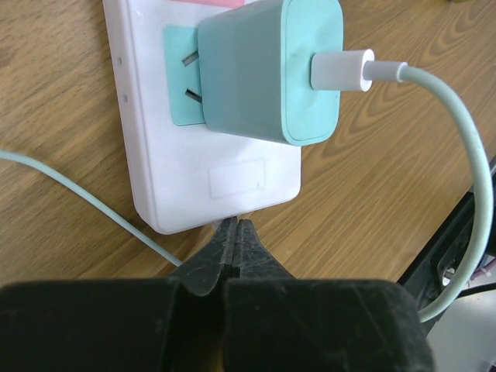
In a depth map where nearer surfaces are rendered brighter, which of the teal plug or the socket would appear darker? the socket
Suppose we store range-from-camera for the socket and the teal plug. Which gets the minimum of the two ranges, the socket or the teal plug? the teal plug
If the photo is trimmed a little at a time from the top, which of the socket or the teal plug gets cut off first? the teal plug
